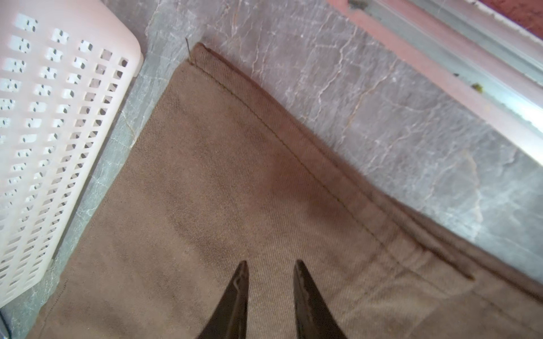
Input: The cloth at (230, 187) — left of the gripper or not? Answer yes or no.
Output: yes
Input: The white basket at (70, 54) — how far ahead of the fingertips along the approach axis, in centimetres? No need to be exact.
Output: 7 cm
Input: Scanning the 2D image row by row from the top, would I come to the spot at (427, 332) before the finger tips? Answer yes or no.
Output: no
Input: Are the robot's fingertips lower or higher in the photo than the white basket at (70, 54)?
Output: lower
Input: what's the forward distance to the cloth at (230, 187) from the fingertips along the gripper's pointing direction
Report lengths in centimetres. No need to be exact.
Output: 6 cm
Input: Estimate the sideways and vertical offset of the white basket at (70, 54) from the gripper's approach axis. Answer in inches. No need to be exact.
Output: 5 in to the left, 4 in up
